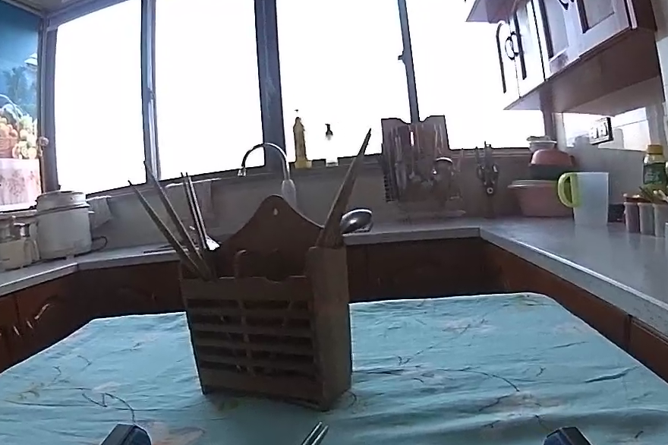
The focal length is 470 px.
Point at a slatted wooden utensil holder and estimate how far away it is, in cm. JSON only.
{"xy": [272, 320], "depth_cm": 39.8}
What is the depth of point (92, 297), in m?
1.547
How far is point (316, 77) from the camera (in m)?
2.039
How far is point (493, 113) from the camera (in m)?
1.982
